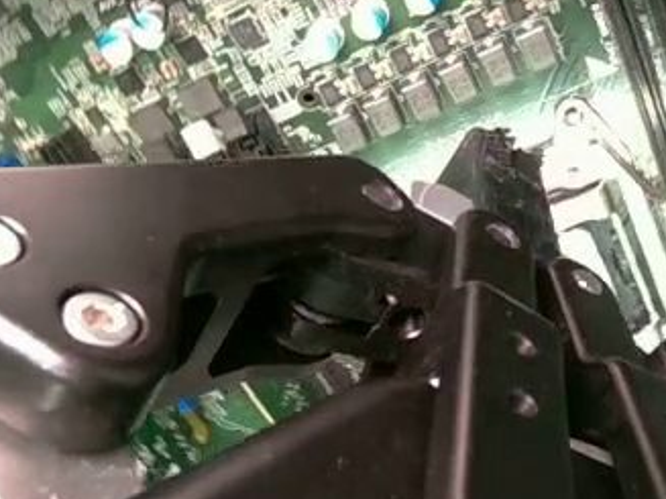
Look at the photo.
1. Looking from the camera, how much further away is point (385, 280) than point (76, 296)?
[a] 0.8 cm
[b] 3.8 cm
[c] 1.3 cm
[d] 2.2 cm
b
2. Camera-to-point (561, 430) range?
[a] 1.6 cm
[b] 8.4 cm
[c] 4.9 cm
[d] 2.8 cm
b
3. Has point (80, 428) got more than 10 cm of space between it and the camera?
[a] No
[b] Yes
a
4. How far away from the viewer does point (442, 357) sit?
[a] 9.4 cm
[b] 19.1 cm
a
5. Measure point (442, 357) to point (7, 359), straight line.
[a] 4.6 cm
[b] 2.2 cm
a
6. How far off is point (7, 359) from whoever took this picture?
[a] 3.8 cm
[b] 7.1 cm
b
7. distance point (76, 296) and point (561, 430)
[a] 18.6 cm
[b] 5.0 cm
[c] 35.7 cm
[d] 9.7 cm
b
